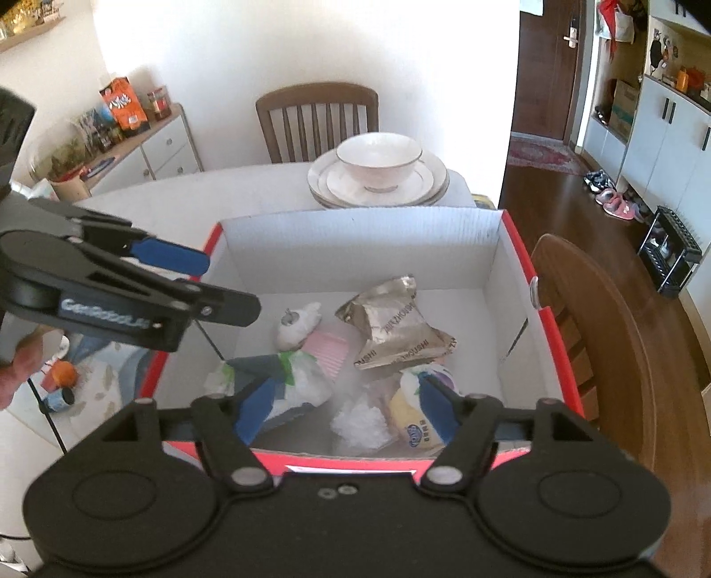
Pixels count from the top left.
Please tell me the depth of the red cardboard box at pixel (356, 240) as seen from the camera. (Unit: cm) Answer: 31.6
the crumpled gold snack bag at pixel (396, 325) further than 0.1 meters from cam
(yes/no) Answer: Yes
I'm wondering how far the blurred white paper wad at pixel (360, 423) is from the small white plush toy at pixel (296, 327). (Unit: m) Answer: 0.106
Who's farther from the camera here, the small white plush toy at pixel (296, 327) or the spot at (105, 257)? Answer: small white plush toy at pixel (296, 327)
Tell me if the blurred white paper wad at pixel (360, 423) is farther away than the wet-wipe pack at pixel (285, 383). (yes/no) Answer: Yes
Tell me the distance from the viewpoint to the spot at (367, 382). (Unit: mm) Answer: 297
